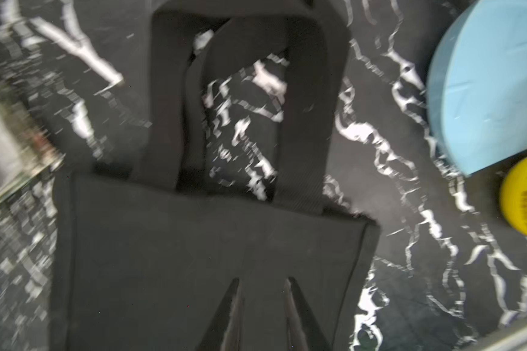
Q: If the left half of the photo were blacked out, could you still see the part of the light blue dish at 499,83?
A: yes
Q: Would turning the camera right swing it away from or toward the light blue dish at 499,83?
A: toward
